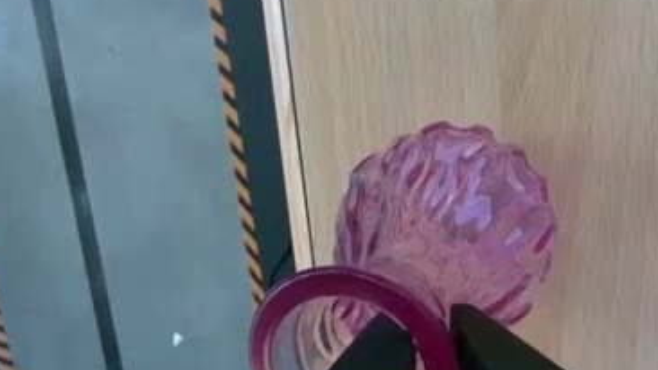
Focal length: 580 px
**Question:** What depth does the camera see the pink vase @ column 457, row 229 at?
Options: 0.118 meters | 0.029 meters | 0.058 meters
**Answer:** 0.118 meters

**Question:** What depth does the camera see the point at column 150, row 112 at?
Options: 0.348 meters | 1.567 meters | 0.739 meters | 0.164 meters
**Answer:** 1.567 meters

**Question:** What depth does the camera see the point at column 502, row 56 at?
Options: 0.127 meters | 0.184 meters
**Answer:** 0.184 meters

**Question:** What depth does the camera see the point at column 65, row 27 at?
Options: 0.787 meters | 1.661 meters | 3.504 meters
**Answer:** 1.661 meters

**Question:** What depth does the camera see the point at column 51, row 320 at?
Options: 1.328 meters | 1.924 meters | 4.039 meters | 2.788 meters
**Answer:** 1.924 meters

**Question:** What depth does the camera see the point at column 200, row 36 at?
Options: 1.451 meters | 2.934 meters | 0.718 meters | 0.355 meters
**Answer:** 1.451 meters

